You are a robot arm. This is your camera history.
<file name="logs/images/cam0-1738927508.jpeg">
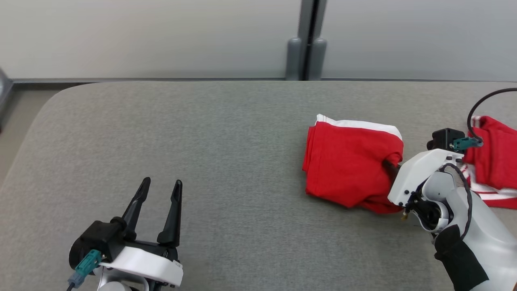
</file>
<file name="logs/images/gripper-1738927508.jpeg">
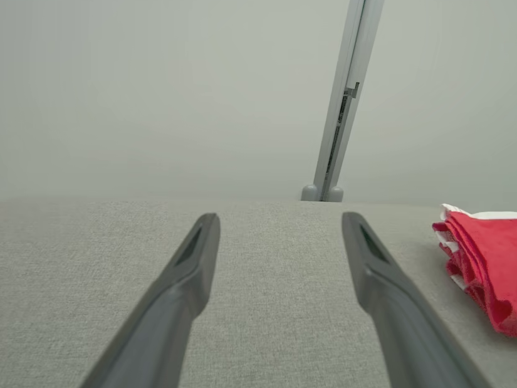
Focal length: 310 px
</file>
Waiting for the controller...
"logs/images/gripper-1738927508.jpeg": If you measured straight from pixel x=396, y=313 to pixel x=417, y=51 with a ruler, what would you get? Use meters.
~0.759 m.

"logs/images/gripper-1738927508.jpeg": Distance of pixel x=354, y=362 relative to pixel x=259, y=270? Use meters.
~0.116 m.

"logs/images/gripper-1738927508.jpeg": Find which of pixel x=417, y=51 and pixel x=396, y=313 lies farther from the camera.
Pixel x=417, y=51.

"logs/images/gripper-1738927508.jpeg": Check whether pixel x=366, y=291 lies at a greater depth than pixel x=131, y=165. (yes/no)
No.

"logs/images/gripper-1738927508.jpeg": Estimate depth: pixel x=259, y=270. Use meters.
~0.293 m.

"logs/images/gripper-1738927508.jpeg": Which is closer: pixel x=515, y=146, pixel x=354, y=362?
Pixel x=354, y=362.

